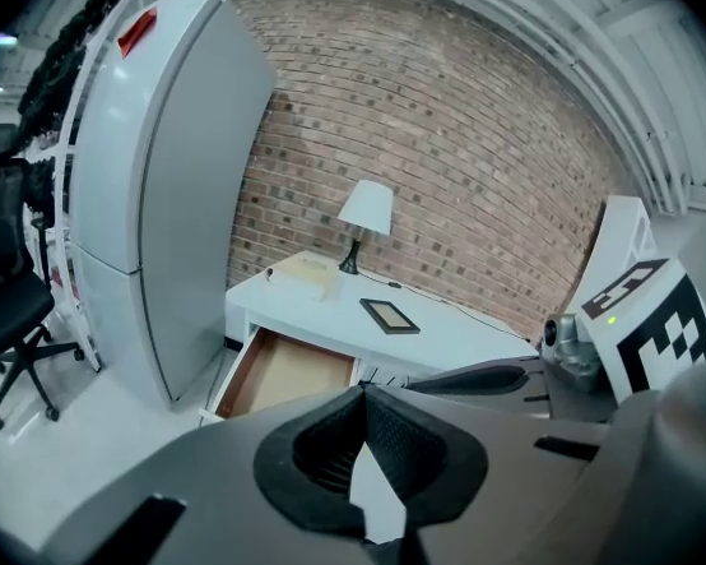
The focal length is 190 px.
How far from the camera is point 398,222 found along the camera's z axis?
89.6 cm

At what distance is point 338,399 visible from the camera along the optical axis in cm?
8.7

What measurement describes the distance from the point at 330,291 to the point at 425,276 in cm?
60.8

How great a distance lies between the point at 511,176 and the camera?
78.6cm

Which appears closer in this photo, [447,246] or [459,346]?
[459,346]

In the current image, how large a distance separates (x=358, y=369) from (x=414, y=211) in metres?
0.753

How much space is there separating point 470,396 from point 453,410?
38 mm

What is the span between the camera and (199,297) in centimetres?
74.0

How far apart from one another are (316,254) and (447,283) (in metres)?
0.709

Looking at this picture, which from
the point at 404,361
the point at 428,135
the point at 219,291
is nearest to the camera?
the point at 404,361

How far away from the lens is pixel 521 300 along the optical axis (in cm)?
100.1

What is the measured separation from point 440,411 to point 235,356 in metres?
1.302

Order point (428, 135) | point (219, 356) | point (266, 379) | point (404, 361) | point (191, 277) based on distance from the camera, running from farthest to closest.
point (219, 356) → point (428, 135) → point (191, 277) → point (266, 379) → point (404, 361)

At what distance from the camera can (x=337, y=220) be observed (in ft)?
2.954

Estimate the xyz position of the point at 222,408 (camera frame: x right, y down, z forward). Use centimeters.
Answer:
(-30.7, 28.7, 34.5)

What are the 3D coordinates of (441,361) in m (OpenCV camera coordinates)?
(0.206, 0.183, 0.400)

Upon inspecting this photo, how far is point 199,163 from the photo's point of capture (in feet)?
1.639

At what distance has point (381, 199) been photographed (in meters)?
0.688

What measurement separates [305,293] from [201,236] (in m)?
0.561

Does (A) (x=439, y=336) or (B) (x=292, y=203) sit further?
(B) (x=292, y=203)

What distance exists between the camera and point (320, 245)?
0.939 meters

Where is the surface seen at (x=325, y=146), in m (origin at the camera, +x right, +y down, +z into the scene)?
(-0.129, -0.633, 0.795)
